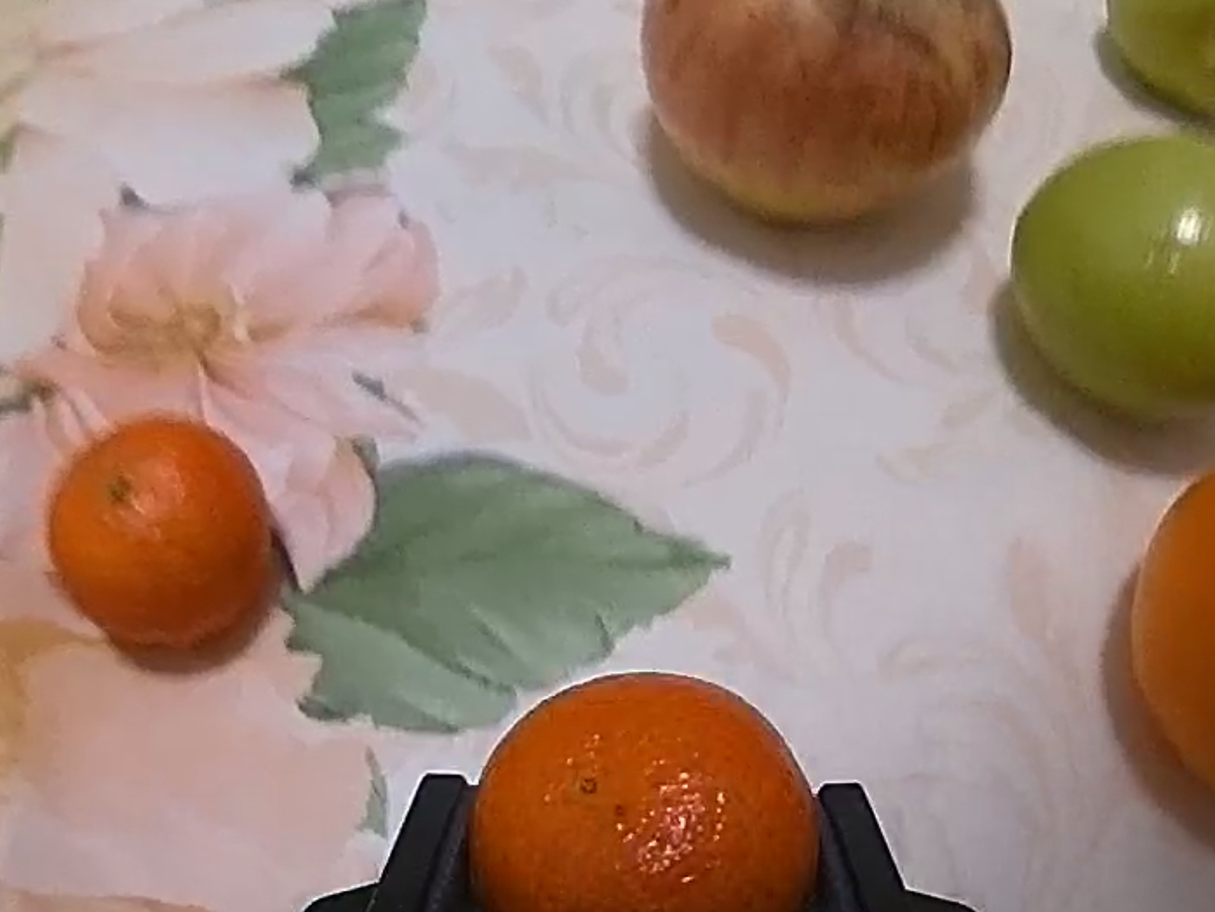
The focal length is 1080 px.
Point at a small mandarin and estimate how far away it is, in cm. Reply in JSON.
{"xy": [641, 843], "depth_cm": 9.9}
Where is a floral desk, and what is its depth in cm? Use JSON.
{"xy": [655, 378], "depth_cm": 19.2}
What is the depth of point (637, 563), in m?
0.176
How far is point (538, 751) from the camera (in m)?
0.107
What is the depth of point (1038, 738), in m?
0.165
